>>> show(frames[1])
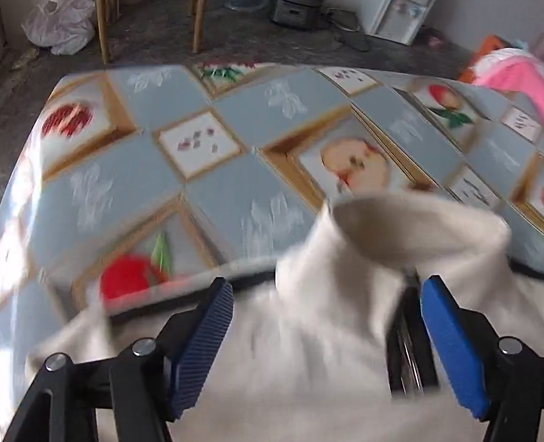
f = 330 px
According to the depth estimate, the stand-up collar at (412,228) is 24cm from the camera.
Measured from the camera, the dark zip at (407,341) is 21cm away.
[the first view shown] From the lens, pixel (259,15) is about 130cm away.
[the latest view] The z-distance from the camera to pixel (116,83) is 31cm.
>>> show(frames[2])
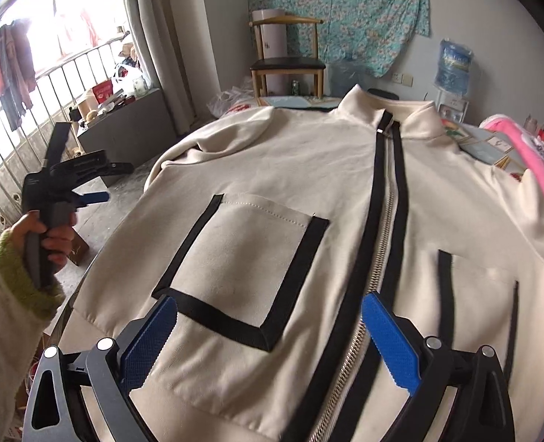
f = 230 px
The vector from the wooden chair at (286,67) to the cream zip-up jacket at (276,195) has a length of 114cm.
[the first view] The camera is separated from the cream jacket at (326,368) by 20cm.
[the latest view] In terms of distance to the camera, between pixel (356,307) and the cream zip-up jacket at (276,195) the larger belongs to the cream zip-up jacket at (276,195).
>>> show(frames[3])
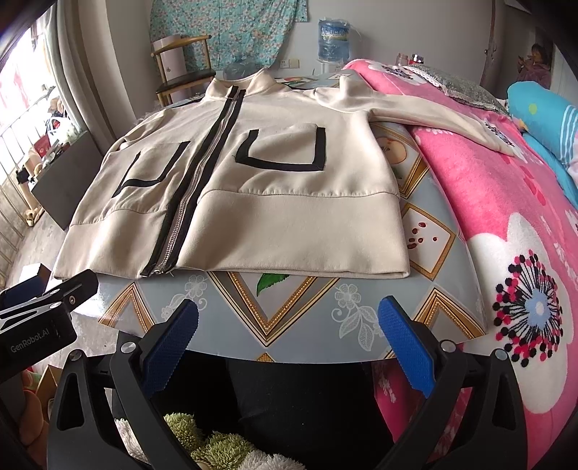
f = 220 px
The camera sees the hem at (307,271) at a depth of 19cm.
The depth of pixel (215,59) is 138cm.
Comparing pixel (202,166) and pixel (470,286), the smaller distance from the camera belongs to pixel (470,286).
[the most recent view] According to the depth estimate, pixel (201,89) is 154cm from the camera.
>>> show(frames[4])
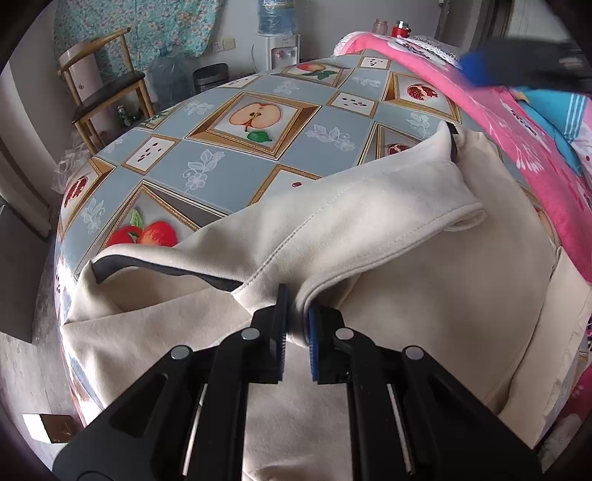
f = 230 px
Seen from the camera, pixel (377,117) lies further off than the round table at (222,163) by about 5cm.
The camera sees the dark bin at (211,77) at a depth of 104cm.
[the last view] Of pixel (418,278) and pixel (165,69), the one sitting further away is pixel (165,69).
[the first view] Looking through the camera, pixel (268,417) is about 17cm away.
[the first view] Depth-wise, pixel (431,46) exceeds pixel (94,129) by 125cm.
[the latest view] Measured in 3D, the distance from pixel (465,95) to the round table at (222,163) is 48cm.
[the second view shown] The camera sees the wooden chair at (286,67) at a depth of 102cm.
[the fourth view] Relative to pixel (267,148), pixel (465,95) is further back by 8cm.
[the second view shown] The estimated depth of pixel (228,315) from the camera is 14cm.
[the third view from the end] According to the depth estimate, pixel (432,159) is 25cm from the camera.
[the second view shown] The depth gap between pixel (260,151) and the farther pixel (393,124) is 4cm.
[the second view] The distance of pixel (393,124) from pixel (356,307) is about 31cm.
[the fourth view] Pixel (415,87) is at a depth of 31cm.
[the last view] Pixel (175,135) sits 25cm from the camera.
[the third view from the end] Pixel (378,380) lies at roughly 10cm from the camera.
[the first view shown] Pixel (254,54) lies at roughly 113cm from the camera.
